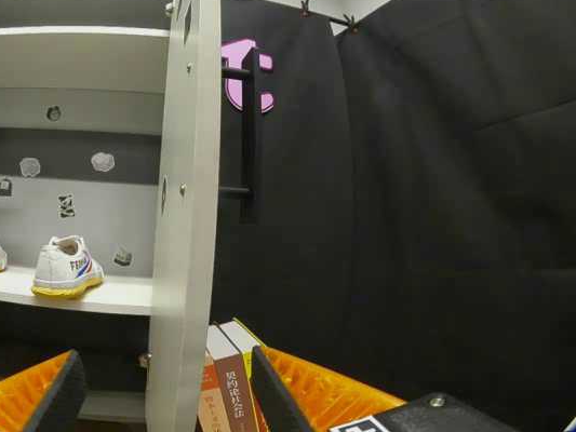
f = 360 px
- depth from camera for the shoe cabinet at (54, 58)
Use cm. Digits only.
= 45.4
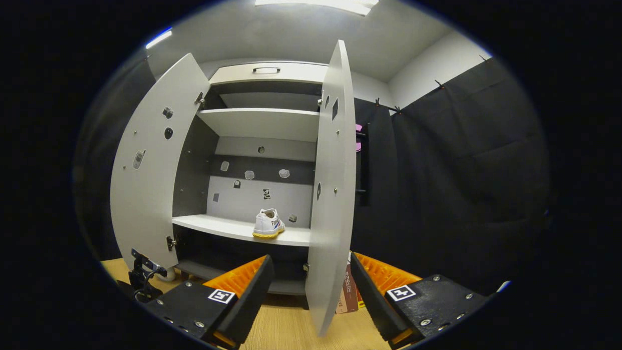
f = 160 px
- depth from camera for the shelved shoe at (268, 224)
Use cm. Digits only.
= 39.6
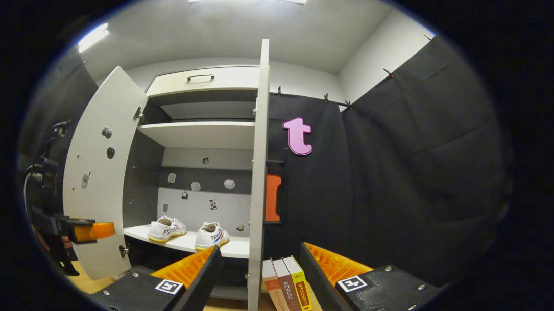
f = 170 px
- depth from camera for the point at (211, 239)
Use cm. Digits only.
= 37.0
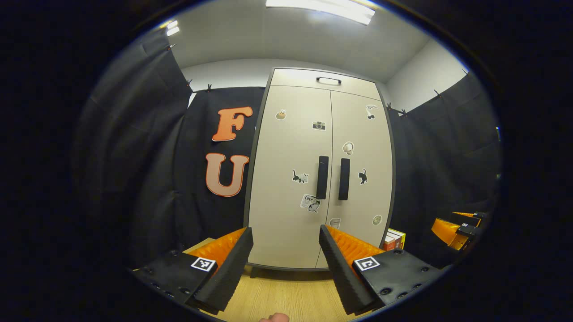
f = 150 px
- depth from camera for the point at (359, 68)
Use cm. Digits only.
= 147.9
